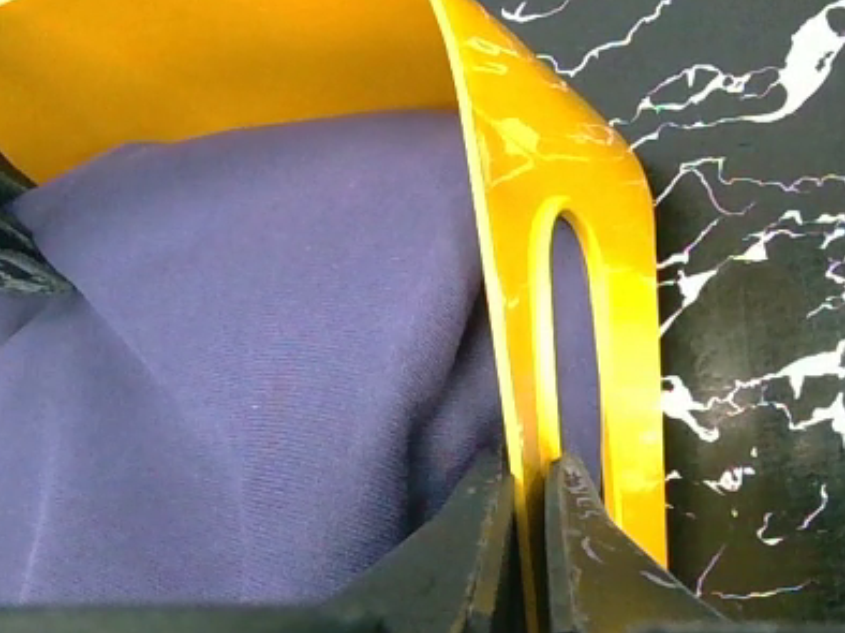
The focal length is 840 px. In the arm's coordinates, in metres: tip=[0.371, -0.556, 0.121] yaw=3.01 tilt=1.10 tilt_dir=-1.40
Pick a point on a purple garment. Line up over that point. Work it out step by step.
Purple garment: at (258, 395)
Going straight down, the gripper lands at: (713, 484)
Offset right in the picture ~ -0.063 m
Offset up in the picture ~ 0.017 m
Picture right, in the arm's axes = (cos(yaw), sin(yaw)) = (cos(3.01), sin(3.01)) = (-0.991, 0.131)
Picture up, in the arm's axes = (-sin(yaw), cos(yaw)) = (-0.131, -0.991)
Move = offset right * picture right + offset up * picture up = -0.063 * (-0.991, 0.131) + 0.017 * (-0.131, -0.991) = (0.060, -0.025) m
New position = tip + move = (0.371, -0.556) + (0.060, -0.025) = (0.431, -0.581) m
Distance to move = sqrt(0.060**2 + (-0.025)**2) = 0.065 m
Lined up already (within 0.02 m)? 0.065 >= 0.02, so no
